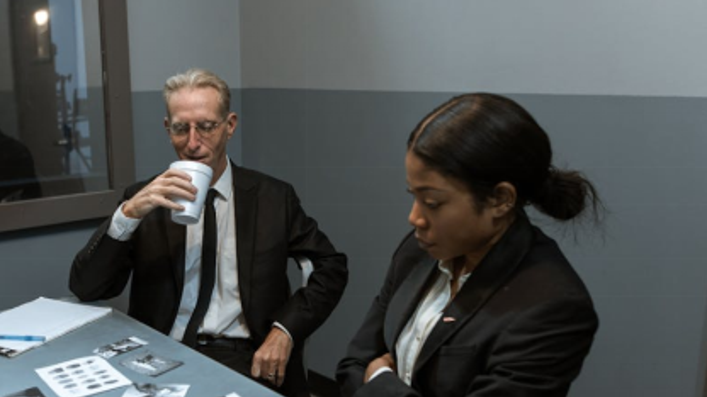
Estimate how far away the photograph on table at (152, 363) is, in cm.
153.6
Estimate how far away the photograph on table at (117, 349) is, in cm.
163.4
